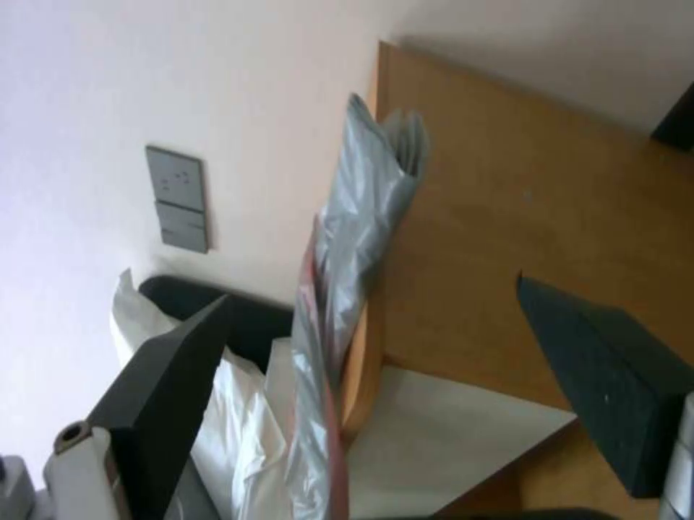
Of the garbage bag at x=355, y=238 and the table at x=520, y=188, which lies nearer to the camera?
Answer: The garbage bag, it seems.
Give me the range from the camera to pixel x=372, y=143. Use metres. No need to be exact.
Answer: The camera is 0.20 m from pixel x=372, y=143.
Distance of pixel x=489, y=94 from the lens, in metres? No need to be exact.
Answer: Pixel x=489, y=94 sits about 0.42 m away.
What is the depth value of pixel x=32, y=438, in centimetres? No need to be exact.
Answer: It's roughly 122 cm from the lens.
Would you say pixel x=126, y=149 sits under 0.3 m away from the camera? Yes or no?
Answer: no
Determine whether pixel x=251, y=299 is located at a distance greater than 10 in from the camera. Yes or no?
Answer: yes
